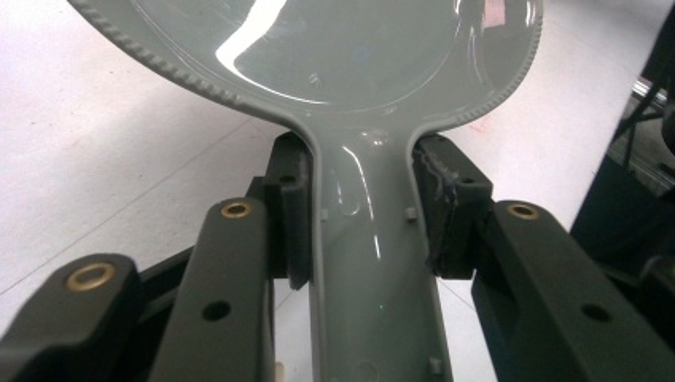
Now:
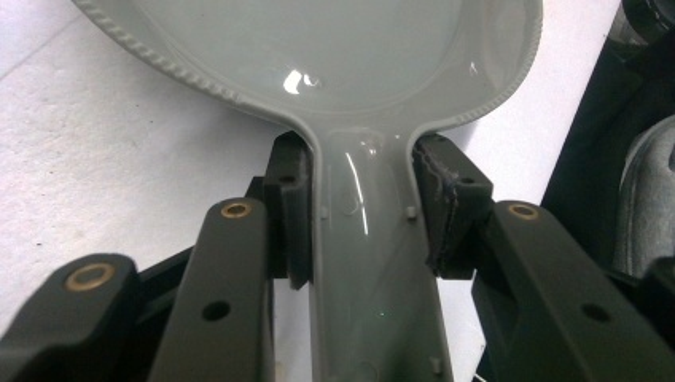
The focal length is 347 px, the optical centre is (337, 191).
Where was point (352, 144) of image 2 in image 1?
moved
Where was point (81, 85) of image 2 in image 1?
[196, 192]
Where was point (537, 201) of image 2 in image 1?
hidden
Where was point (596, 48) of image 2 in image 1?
[586, 182]
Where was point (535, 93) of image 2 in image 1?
hidden
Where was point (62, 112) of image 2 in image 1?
[182, 208]
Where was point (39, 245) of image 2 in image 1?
hidden
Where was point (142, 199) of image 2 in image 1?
hidden
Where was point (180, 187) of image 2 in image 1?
hidden
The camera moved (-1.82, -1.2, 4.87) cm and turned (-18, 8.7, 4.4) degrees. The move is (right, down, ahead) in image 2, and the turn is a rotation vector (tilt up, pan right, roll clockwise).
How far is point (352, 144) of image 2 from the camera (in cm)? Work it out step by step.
Match in image 1: it moved, so can't triangulate
Depth by eye ≈ 10.2 cm
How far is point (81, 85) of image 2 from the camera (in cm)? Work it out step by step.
Match in image 1: (196, 192)
Lens distortion: small
Corrected for the turn = (196, 192) rotated by (18, -8.7, -4.4) degrees = (117, 90)
Shift in x = 117 - 81 = 36 px
Pixels from centre = 117 - 337 = -220 px
Depth = (focal length · move right - pixels from centre · move ahead) / shift = (347 · (-1.82) - (-220) · 4.87) / 36 = (-631.54 - (-1071.4)) / 36 = 439.86 / 36 = 12.2 cm
